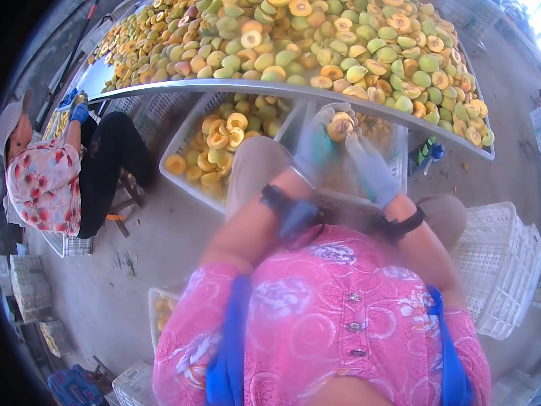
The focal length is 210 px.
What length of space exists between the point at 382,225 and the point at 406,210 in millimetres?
68

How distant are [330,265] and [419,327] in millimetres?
146

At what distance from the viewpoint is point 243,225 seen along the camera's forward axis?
0.33m

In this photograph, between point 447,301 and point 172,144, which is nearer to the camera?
point 447,301

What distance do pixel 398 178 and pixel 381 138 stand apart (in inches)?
7.81

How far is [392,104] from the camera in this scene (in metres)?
0.41

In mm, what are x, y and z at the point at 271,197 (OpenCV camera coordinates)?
(2, -8, 335)

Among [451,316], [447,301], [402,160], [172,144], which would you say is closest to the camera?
[451,316]

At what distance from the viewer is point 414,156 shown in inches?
25.43

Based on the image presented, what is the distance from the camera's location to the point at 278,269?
0.24m

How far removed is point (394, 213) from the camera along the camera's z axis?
297 millimetres

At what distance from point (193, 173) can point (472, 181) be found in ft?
4.38

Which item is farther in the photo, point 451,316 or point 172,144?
point 172,144

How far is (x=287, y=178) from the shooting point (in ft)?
1.18

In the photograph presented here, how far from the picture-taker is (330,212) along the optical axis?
81.9 centimetres

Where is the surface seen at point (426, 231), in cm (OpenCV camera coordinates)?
(25.2, 4.7, 26.7)

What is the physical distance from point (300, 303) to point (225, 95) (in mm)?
803

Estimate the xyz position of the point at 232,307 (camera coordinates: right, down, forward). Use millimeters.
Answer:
(-44, 108, 197)

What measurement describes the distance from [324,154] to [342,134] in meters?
0.06

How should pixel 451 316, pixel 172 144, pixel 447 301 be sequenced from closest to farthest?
pixel 451 316 < pixel 447 301 < pixel 172 144

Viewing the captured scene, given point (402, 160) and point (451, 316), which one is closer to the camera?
point (451, 316)

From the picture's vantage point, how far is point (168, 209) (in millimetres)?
930

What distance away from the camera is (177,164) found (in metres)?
0.66
